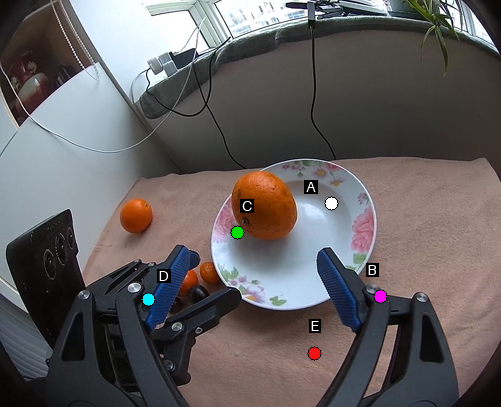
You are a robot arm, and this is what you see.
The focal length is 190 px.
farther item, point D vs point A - point A
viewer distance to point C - 9 in
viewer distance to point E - 5 in
